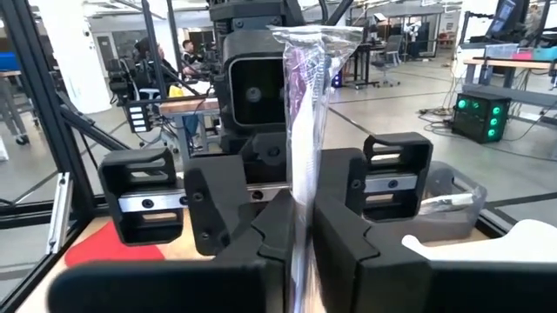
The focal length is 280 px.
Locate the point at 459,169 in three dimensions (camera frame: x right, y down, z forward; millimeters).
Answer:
(1608, 124, 2469)

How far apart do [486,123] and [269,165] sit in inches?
138.32

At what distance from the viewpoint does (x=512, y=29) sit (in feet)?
10.77

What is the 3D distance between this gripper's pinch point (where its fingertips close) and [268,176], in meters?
0.06

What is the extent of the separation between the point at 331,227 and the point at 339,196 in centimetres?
6.3

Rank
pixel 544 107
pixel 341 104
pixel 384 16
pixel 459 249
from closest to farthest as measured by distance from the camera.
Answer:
pixel 459 249 → pixel 544 107 → pixel 341 104 → pixel 384 16

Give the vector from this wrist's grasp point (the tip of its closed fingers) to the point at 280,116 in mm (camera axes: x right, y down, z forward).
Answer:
(-8, -41, 59)

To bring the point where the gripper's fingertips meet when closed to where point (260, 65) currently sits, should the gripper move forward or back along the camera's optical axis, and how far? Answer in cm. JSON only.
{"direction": "forward", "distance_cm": 3.7}

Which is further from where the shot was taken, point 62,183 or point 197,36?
point 197,36

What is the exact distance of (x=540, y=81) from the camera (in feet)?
9.90

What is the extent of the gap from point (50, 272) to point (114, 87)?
147.4cm

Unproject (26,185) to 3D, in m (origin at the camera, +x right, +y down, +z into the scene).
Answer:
(-2.458, 0.301, 2.748)

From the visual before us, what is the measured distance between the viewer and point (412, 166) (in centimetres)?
17.4

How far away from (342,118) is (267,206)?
415.5 centimetres

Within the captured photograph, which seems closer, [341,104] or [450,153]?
[450,153]

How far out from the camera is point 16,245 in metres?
0.53

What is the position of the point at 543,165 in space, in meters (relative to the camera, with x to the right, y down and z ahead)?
(2.304, 0.092, 2.424)

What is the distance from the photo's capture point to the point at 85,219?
583 mm

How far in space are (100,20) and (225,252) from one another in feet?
17.61

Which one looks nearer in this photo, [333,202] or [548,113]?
[333,202]

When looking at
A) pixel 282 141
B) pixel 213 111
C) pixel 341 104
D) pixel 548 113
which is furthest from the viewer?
pixel 341 104

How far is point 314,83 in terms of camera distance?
0.318 ft

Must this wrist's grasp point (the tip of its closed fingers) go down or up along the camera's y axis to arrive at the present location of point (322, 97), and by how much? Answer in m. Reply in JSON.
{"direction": "up", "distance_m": 0.038}

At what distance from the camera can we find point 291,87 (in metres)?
0.10

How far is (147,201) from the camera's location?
0.520ft

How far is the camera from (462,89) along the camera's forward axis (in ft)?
10.76
